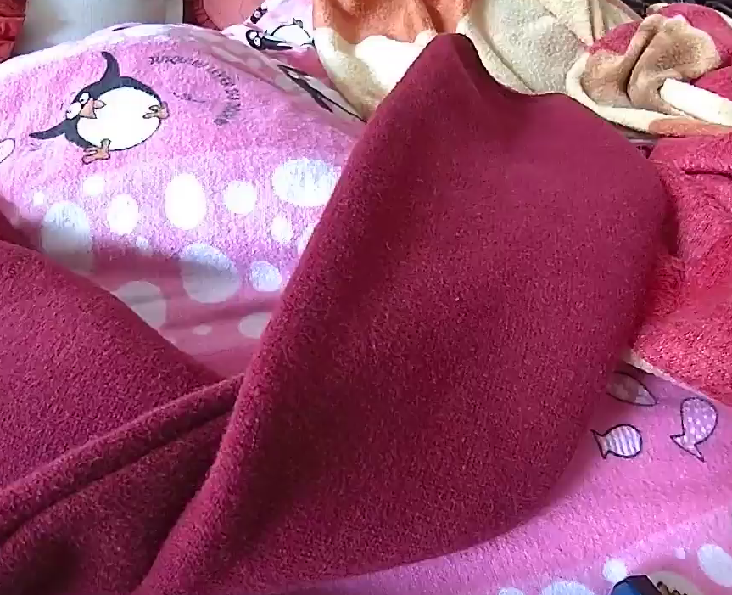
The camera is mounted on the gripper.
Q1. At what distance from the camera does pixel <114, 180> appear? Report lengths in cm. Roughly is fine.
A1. About 14 cm from the camera.

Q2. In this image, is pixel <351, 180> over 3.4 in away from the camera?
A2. Yes.

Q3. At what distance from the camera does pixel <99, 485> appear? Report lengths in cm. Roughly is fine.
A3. That's 7 cm.

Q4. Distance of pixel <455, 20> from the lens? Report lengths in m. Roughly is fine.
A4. Around 0.26 m.

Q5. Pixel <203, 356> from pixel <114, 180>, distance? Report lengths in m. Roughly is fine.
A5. Around 0.06 m.

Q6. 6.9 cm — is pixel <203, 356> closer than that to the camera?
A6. No.

